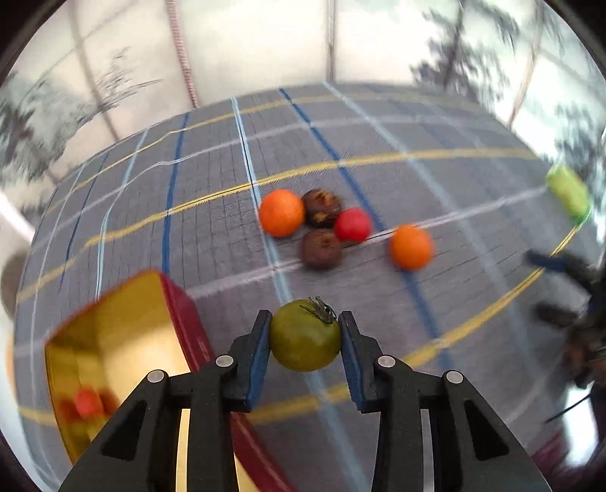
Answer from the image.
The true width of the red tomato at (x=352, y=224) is 3.2 cm.
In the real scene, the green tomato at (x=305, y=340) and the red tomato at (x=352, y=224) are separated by 11.0 cm, point to point.
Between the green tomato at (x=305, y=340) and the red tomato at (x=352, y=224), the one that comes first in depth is the green tomato.
